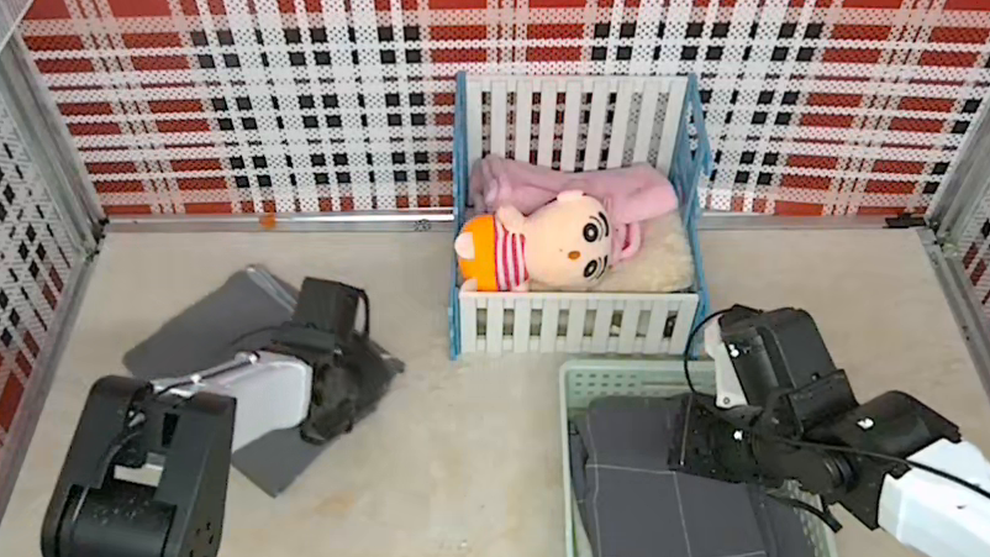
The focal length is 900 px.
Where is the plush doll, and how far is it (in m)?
(570, 240), 1.016 m
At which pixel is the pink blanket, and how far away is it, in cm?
(496, 184), 107.7 cm
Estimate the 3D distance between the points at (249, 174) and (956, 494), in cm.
97.5
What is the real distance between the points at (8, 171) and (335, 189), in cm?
40.8
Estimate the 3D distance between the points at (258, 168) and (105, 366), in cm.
33.6
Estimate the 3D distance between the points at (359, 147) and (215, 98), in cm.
19.2
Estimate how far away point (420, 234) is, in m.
1.25
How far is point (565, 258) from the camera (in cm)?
100.4
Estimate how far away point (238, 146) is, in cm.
120.7
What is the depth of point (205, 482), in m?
0.55
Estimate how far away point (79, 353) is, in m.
1.11
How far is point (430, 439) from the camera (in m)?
1.03
